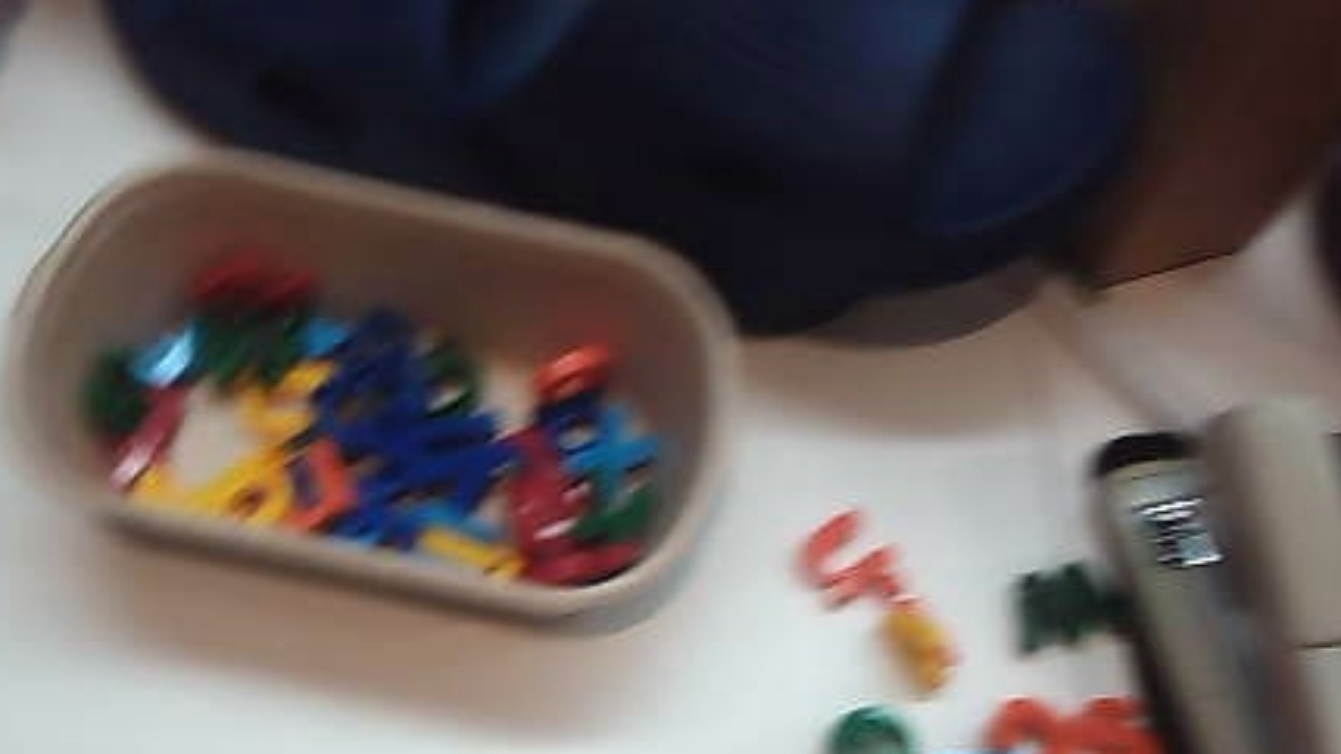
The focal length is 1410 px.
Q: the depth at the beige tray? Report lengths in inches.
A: 16 inches
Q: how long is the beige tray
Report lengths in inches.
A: 7 inches
